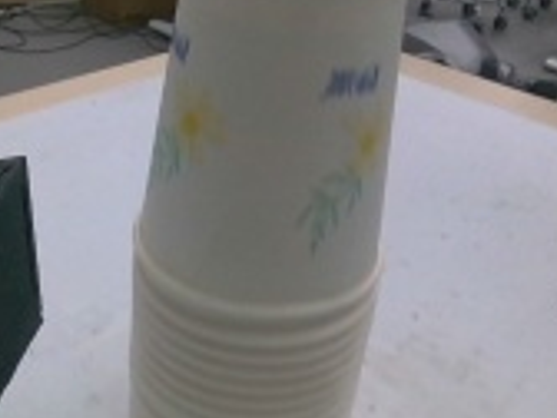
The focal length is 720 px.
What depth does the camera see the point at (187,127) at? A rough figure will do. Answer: ~0.17 metres.
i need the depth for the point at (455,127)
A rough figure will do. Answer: ~0.57 metres.
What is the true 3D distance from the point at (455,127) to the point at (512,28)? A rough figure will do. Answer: ~2.94 metres.
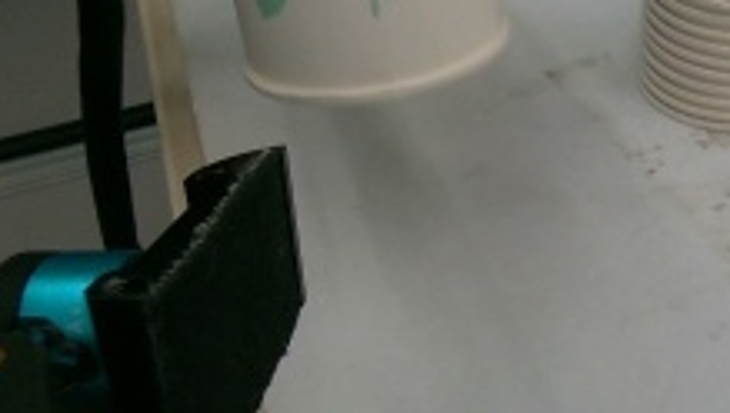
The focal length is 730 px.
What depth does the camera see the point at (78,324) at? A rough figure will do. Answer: ~0.09 metres.
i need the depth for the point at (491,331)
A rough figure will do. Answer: ~0.20 metres.
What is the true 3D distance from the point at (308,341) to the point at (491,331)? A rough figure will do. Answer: ~0.05 metres.
